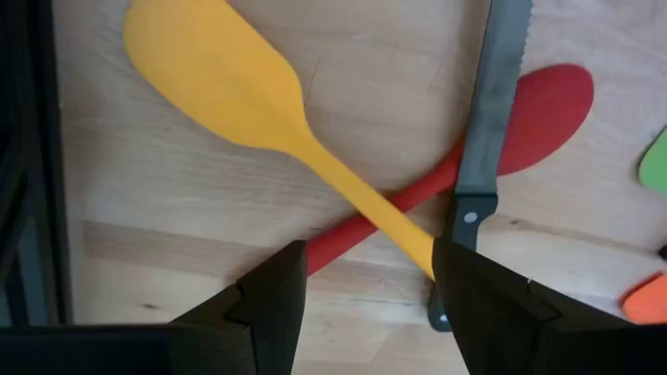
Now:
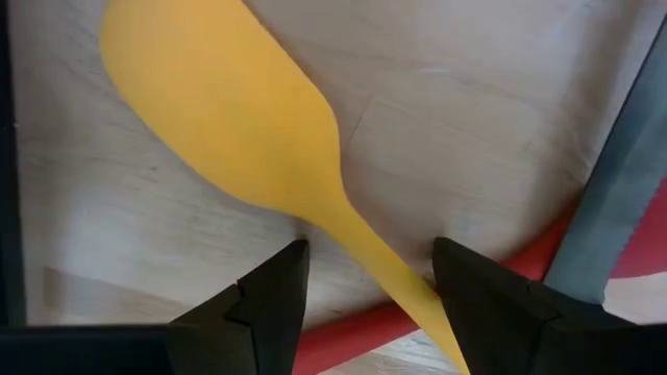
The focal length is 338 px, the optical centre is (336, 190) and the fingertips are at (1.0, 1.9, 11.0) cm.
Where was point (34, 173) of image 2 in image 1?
[74, 142]
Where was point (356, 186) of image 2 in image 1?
[317, 126]
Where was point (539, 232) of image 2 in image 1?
[449, 149]
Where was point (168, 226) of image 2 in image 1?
[180, 174]
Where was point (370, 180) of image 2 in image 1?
[326, 120]
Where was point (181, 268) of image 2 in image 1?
[192, 207]
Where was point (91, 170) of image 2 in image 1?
[119, 135]
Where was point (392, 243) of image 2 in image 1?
[350, 166]
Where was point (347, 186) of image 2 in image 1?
[311, 126]
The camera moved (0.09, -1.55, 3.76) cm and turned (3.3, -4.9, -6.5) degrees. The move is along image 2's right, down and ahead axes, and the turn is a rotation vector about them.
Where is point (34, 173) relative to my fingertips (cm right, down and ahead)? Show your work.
Match in image 1: (74, 142)
Lens distortion: small
With the camera's turn undone = (74, 142) rotated by (-3.3, 4.9, 6.5) degrees = (125, 138)
Disparity in x = 125 - 34 = 91 px
Pixels from centre = 125 - 336 = -211 px
Depth = (focal length · move right - pixels from centre · move ahead) / disparity = (338 · 0.09 - (-211) · 3.76) / 91 = (30.42 - (-793.36)) / 91 = 823.78 / 91 = 9.1 cm
Right of the camera = (x - centre x) · depth / focal length = (34 - 336) · 9.1 / 338 = -8.1 cm
Down from the camera = (y - centre y) · depth / focal length = (173 - 190) · 9.1 / 338 = -0.5 cm
From the fingertips = (right, down, depth) - fingertips = (-8.1, -0.5, 9.1) - (1.0, 1.9, 11.0) = (-9.1, -2.4, -1.9) cm
Between the fingers? no
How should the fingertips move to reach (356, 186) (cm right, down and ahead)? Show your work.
Match in image 1: (317, 126)
Lens distortion: small
With the camera's turn undone = (317, 126) rotated by (-3.3, 4.9, 6.5) degrees = (352, 146)
Disparity in y = 146 - 186 = -40 px
Pixels from centre = 146 - 190 = -44 px
Depth = (focal length · move down - pixels from centre · move ahead) / disparity = (338 · (-1.55) - (-44) · 3.76) / (-40) = (-523.9 - (-165.44)) / (-40) = -358.46 / (-40) = 9.0 cm
Right of the camera = (x - centre x) · depth / focal length = (356 - 336) · 9.0 / 338 = 0.5 cm
Down from the camera = (y - centre y) · depth / focal length = (186 - 190) · 9.0 / 338 = -0.1 cm
From the fingertips = (right, down, depth) - fingertips = (0.5, -0.1, 9.0) - (1.0, 1.9, 11.0) = (-0.5, -2.0, -2.0) cm
Between the fingers? no
